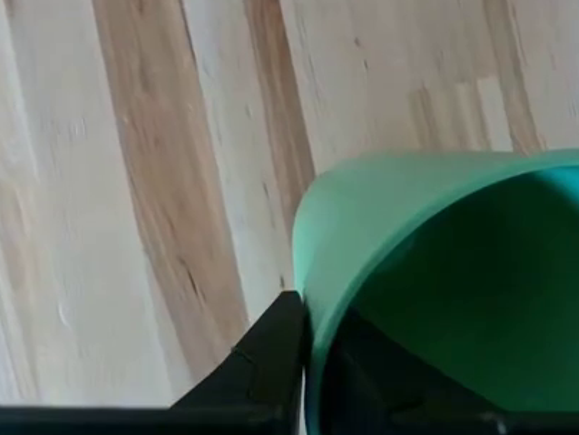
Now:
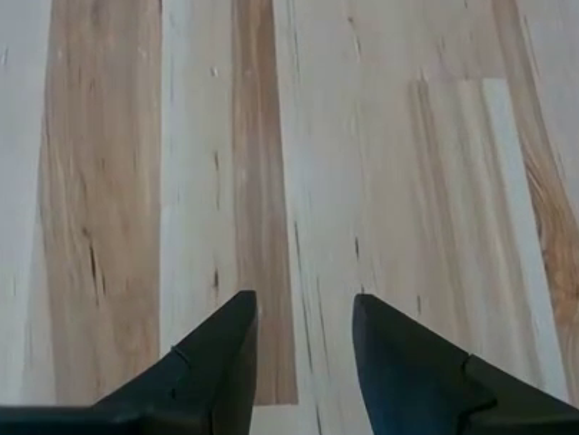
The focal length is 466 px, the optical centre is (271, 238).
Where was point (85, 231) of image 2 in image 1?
[181, 260]
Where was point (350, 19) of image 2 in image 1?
[356, 40]
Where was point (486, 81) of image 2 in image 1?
[480, 81]
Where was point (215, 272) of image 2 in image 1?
[281, 276]
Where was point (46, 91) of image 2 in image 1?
[124, 153]
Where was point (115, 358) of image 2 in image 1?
[223, 345]
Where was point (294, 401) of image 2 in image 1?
hidden
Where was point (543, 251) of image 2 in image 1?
hidden
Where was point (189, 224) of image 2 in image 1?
[255, 243]
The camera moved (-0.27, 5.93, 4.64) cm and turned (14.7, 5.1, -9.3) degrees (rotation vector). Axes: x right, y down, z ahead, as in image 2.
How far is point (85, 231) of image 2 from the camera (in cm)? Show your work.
Same point in image 1: (181, 260)
Lens distortion: small
With the camera's turn undone = (181, 260) rotated by (-14.7, -5.1, 9.3) degrees = (120, 366)
Shift in y = 366 - 231 = 135 px
Pixels from centre = 366 - 238 = 128 px
Depth = (focal length * move down - pixels from centre * move ahead) / shift = (466 * 5.93 - 128 * 4.64) / 135 = (2763.38 - 593.92) / 135 = 2169.46 / 135 = 16.1 cm
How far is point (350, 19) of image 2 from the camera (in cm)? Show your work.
Same point in image 1: (356, 40)
Lens distortion: small
With the camera's turn undone = (356, 40) rotated by (-14.7, -5.1, 9.3) degrees = (329, 183)
Shift in y = 183 - 19 = 164 px
Pixels from centre = 183 - 238 = -55 px
Depth = (focal length * move down - pixels from centre * move ahead) / shift = (466 * 5.93 - (-55) * 4.64) / 164 = (2763.38 - (-255.2)) / 164 = 3018.58 / 164 = 18.4 cm
